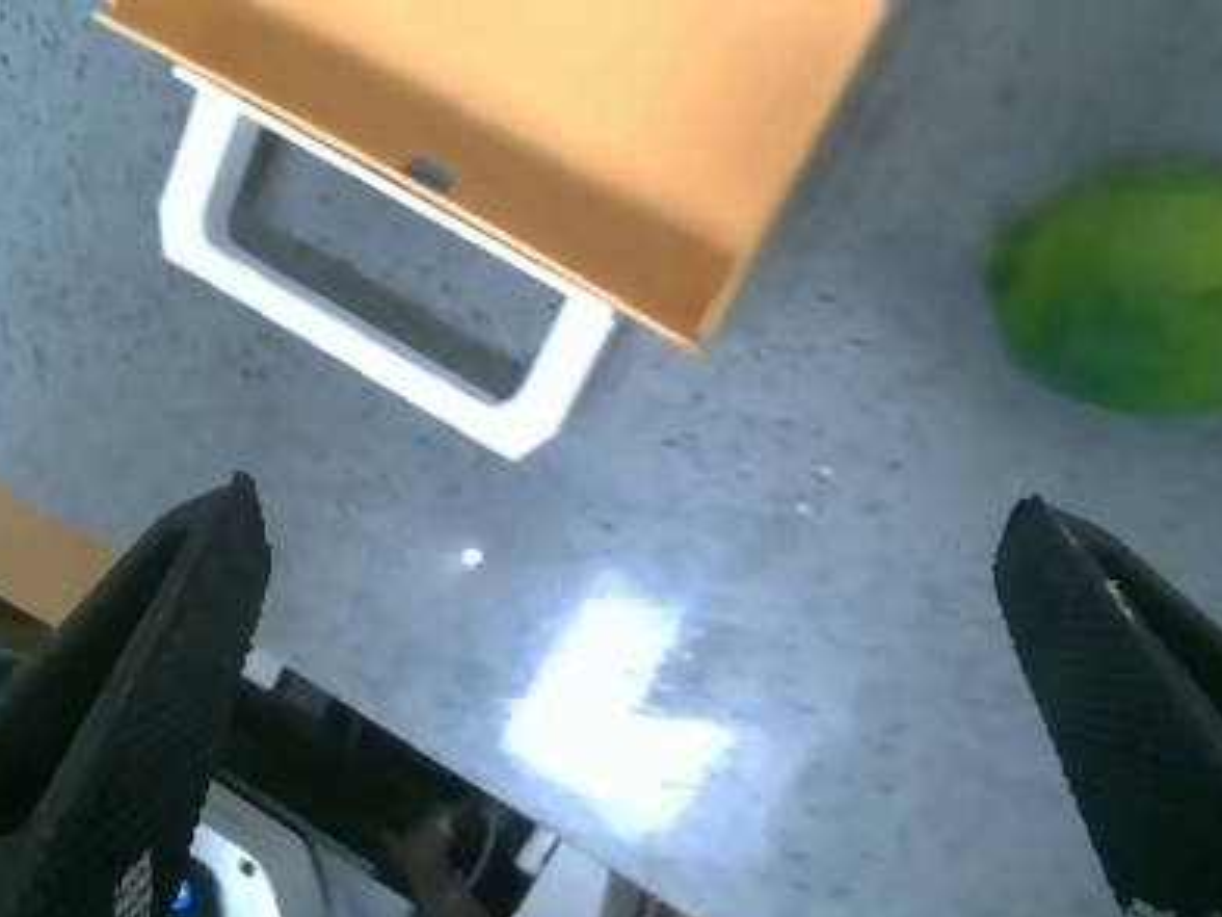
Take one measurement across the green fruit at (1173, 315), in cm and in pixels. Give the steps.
True size: about 6.1 cm
Endpoints: (1173, 160), (1173, 416)
Size in pixels = 416 - 160 = 256 px
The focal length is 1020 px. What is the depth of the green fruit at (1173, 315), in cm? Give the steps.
Distance = focal length * true size / size in pixels = 1020 * 6.1 / 256 = 24.3 cm
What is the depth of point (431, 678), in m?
0.364
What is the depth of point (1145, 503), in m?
0.299
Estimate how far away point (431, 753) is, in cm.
36.9
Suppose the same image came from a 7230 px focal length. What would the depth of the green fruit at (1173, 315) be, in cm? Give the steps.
Distance = focal length * true size / size in pixels = 7230 * 6.1 / 256 = 172.3 cm
